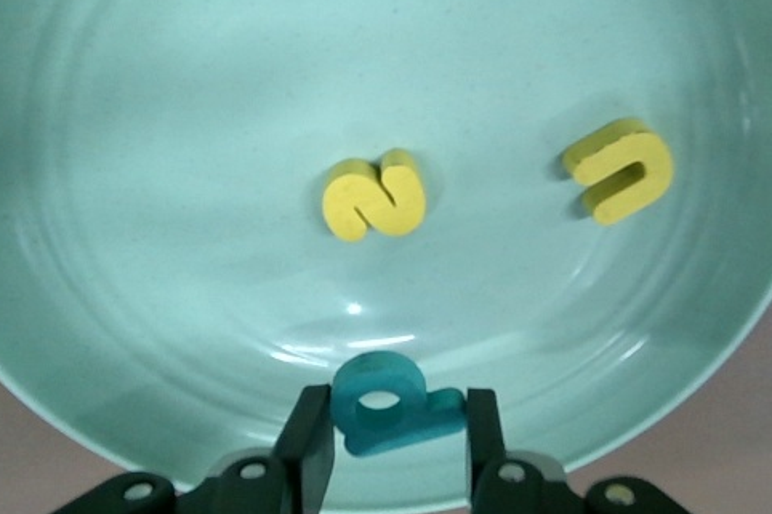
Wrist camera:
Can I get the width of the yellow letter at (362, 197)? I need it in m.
About 0.018 metres.
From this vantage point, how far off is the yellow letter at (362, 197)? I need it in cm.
The camera is 15.0 centimetres from the yellow letter at (362, 197).
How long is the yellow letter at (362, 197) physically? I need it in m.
0.025 metres end to end.
